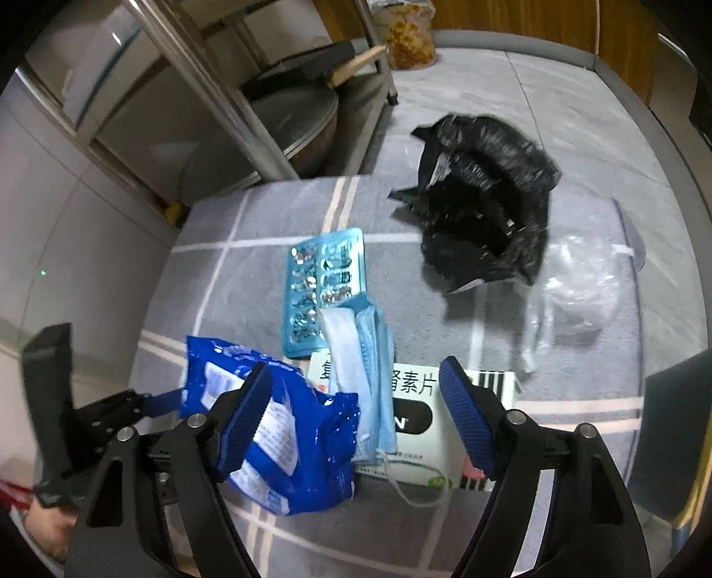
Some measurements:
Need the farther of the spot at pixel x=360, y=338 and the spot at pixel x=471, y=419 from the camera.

the spot at pixel x=360, y=338

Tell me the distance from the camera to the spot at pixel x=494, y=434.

6.7 centimetres

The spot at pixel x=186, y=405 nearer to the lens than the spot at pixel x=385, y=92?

yes

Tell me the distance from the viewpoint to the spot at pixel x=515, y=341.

15.3 centimetres

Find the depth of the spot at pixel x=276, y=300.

22.3 centimetres

